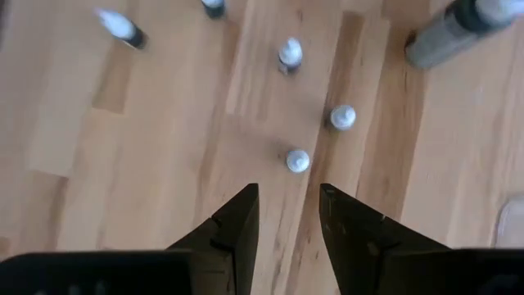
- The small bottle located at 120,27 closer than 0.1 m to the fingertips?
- no
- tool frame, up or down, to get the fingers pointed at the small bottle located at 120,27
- up
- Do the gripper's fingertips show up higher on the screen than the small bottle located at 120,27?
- no
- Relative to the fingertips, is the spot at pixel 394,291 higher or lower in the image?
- lower
